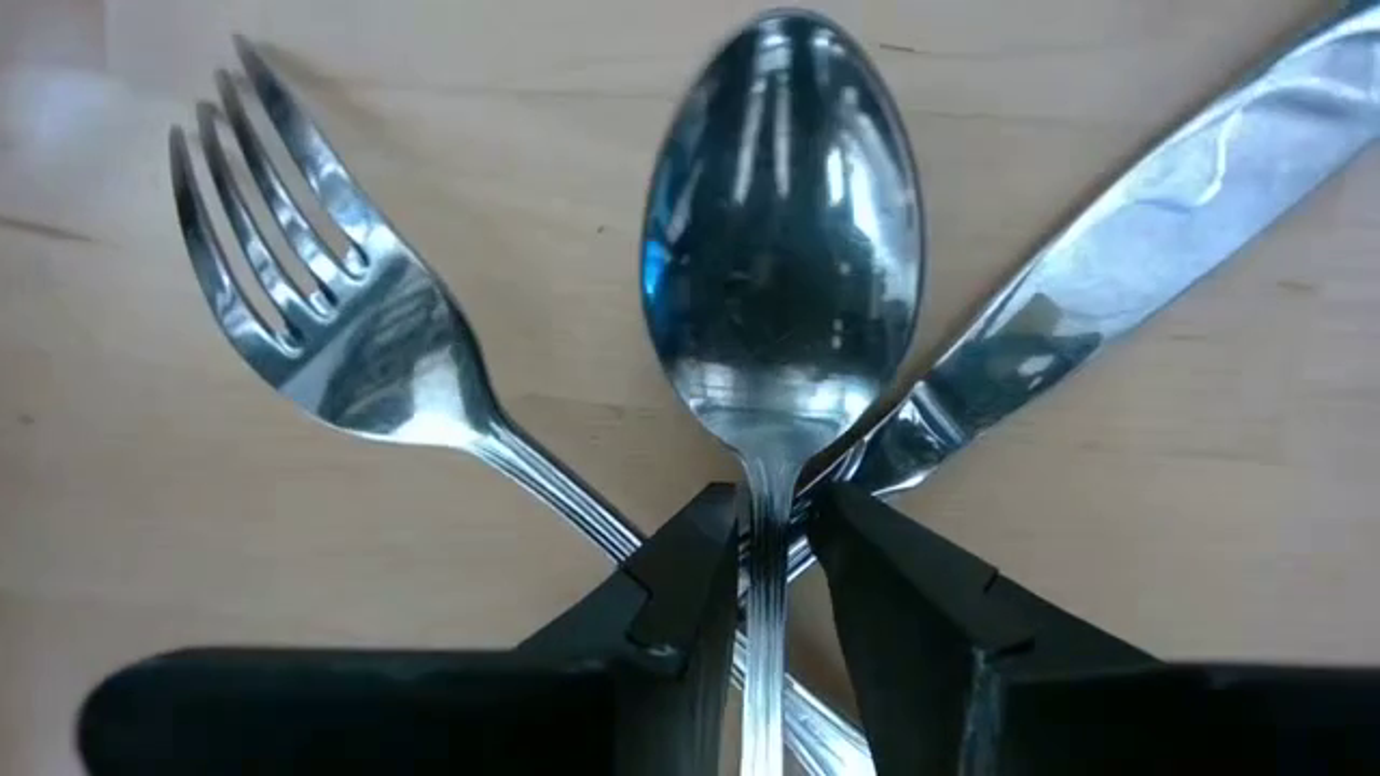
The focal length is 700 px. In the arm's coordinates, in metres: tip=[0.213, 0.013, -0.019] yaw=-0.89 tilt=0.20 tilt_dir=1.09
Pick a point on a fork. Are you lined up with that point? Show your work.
Fork: at (326, 305)
Going straight down, the gripper lands at: (761, 516)
Error right in the picture ≈ -0.063 m
Error up in the picture ≈ 0.034 m
Picture right, in the arm's axes = (cos(yaw), sin(yaw)) = (cos(-0.89), sin(-0.89)) = (0.629, -0.777)
Picture up, in the arm's axes = (-sin(yaw), cos(yaw)) = (0.777, 0.629)
Move = error right · picture right + error up · picture up = -0.063 · (0.629, -0.777) + 0.034 · (0.777, 0.629) = (-0.013, 0.070) m
New position = tip + move = (0.213, 0.013) + (-0.013, 0.070) = (0.200, 0.083) m
Length of the move = √((-0.013)² + 0.070²) = 0.071 m
Lined up (within 0.02 m)? 0.071 ≥ 0.02, so no
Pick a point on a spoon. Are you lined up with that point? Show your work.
Spoon: at (781, 240)
Going straight down, the gripper lands at: (761, 516)
Error right in the picture ≈ 0.002 m
Error up in the picture ≈ 0.042 m
Picture right, in the arm's axes = (cos(yaw), sin(yaw)) = (cos(-0.89), sin(-0.89)) = (0.629, -0.777)
Picture up, in the arm's axes = (-sin(yaw), cos(yaw)) = (0.777, 0.629)
Move = error right · picture right + error up · picture up = 0.002 · (0.629, -0.777) + 0.042 · (0.777, 0.629) = (0.034, 0.025) m
New position = tip + move = (0.213, 0.013) + (0.034, 0.025) = (0.247, 0.038) m
Length of the move = √(0.034² + 0.025²) = 0.042 m
Lined up (within 0.02 m)? 0.042 ≥ 0.02, so no
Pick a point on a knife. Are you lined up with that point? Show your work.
Knife: at (1165, 216)
Going straight down, the gripper lands at: (761, 516)
Error right in the picture ≈ 0.048 m
Error up in the picture ≈ 0.045 m
Picture right, in the arm's axes = (cos(yaw), sin(yaw)) = (cos(-0.89), sin(-0.89)) = (0.629, -0.777)
Picture up, in the arm's axes = (-sin(yaw), cos(yaw)) = (0.777, 0.629)
Move = error right · picture right + error up · picture up = 0.048 · (0.629, -0.777) + 0.045 · (0.777, 0.629) = (0.065, -0.009) m
New position = tip + move = (0.213, 0.013) + (0.065, -0.009) = (0.278, 0.004) m
Length of the move = √(0.065² + (-0.009)²) = 0.066 m
Lined up (within 0.02 m)? 0.066 ≥ 0.02, so no
